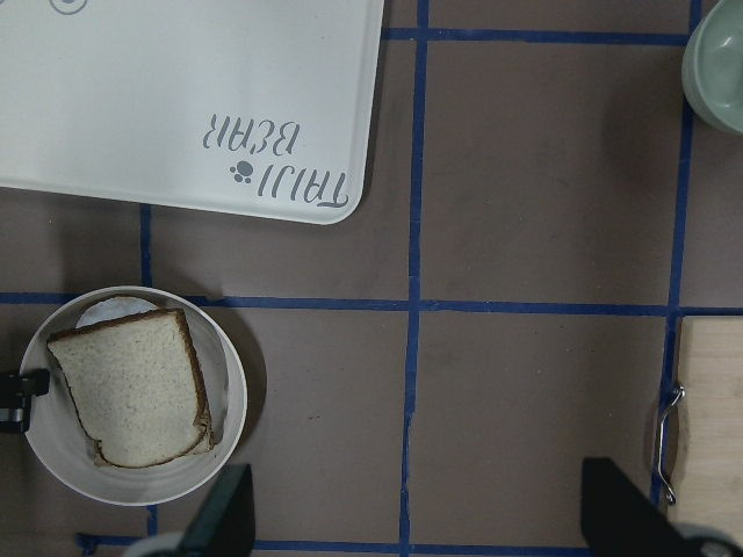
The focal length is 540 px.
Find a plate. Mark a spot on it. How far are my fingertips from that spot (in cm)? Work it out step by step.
Where the fingertips would meet: pixel (413, 472), depth ≈ 16.0 cm
Plate: pixel (60, 443), depth ≈ 49.5 cm
Ahead = object depth - fingertip depth = 49.5 - 16.0 = 33.5 cm
Right of the fingertips ≈ -30.0 cm
Down from the fingertips ≈ 9.5 cm
Distance = √(ahead² + right² + down²) = √(33.5² + (-30.0)² + 9.5²) = 46.0 cm
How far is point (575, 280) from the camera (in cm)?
49.3
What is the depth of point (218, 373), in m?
0.507
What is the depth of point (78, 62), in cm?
47.2
